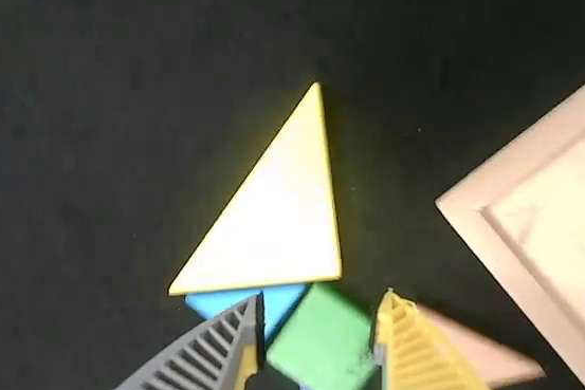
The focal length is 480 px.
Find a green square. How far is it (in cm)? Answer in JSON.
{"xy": [321, 348], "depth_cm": 17.7}
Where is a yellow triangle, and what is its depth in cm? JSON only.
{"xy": [273, 236], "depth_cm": 17.4}
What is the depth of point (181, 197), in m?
0.187
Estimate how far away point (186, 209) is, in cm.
18.8
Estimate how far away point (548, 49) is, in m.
0.154
